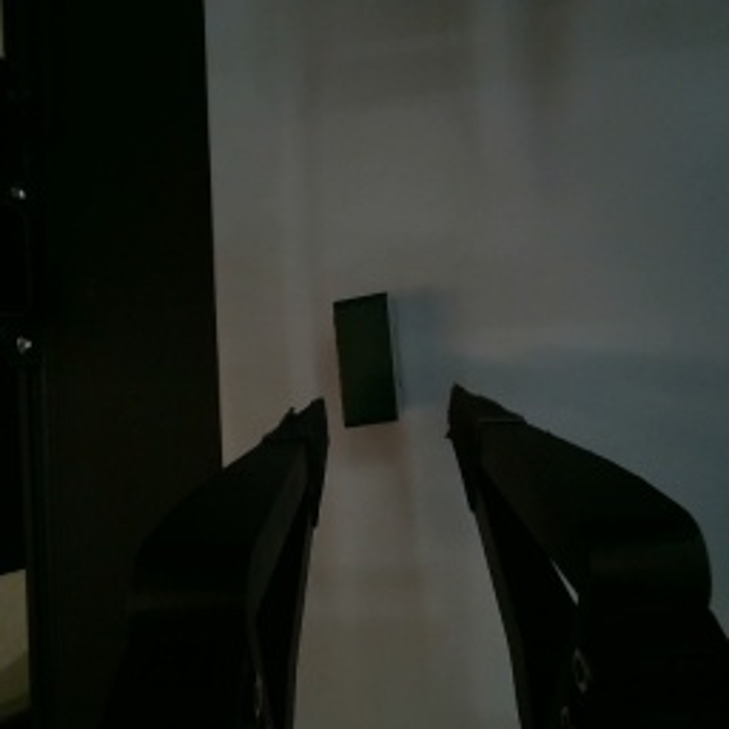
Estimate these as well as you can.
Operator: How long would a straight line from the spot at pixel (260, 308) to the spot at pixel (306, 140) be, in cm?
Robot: 6.2 centimetres
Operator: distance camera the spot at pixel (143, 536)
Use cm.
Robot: Close to 22.0 centimetres.
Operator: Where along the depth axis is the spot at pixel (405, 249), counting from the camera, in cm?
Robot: I'd say 19.9 centimetres.
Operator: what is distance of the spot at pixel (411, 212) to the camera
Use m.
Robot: Looks like 0.199 metres.
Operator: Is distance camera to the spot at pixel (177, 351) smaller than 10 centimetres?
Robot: Nope
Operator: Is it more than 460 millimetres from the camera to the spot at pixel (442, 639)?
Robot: Nope
